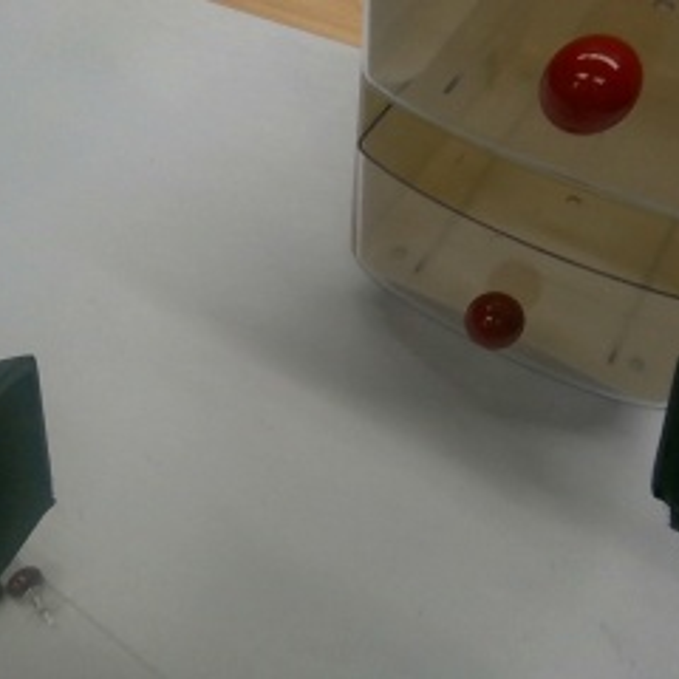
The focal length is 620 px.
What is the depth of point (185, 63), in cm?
34.6
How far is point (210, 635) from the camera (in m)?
0.20
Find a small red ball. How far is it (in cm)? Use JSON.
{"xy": [592, 80], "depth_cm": 11.1}
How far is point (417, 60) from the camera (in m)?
0.17
